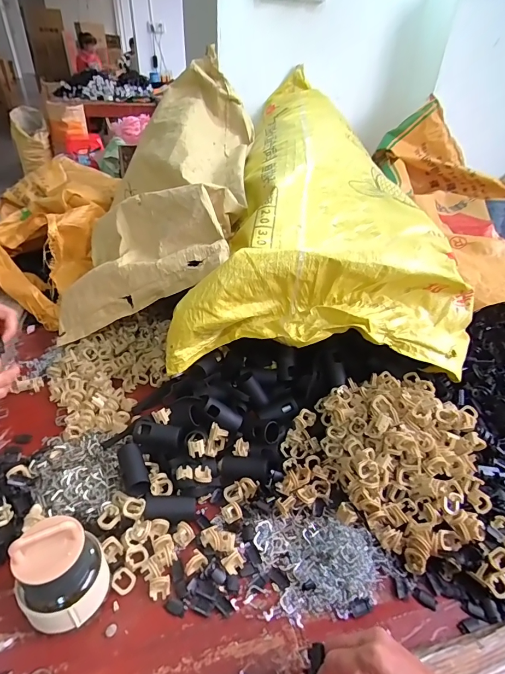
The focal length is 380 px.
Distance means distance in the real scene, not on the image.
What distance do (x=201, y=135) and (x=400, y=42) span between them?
2.205 ft

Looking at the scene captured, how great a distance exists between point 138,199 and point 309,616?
660 millimetres

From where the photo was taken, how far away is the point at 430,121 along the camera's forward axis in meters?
1.032

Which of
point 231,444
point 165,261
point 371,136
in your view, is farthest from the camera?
point 371,136

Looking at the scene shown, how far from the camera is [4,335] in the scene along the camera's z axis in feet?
2.018

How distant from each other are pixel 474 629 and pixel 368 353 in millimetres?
354

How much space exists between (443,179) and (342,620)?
3.834 feet

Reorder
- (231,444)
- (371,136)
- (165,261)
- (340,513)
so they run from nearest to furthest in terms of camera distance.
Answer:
(340,513) → (231,444) → (165,261) → (371,136)

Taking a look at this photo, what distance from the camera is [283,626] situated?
39.8cm

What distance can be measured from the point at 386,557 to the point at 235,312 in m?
0.368

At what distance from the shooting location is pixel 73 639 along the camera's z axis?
37.8 cm

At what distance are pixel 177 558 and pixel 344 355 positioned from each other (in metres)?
0.368

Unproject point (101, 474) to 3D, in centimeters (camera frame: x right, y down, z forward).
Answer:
(-19.9, 18.1, 50.6)

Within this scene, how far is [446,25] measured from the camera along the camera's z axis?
0.949 m

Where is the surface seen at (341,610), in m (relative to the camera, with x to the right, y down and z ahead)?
(0.096, 0.294, 0.410)

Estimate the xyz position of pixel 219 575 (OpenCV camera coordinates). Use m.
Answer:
(-0.037, 0.268, 0.430)

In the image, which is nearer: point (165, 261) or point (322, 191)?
point (165, 261)

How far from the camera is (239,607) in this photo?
0.410 m

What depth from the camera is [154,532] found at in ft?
1.510

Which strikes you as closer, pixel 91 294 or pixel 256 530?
pixel 256 530

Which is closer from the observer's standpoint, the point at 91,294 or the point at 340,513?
the point at 340,513

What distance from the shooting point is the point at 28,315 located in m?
0.789

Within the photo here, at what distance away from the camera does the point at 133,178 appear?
2.802 feet
